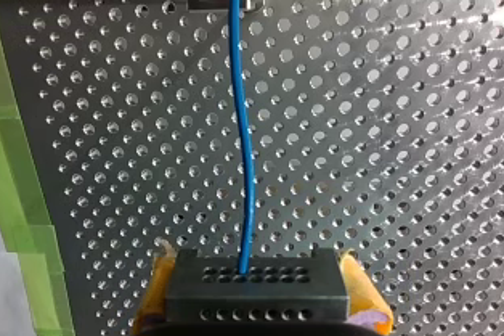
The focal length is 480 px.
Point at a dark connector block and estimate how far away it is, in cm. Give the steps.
Position in the image: (259, 296)
Endpoints: (167, 286), (343, 284)
Size in pixels = √((343 − 167)² + (286 − 284)²) = 176 px
True size ≈ 3.9 cm
Distance from the camera = focal length × true size ÷ size in pixels = 480 × 3.9 ÷ 176 = 10.6 cm
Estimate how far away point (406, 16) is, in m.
0.325
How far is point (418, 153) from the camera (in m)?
0.356
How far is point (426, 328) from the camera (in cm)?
40.9
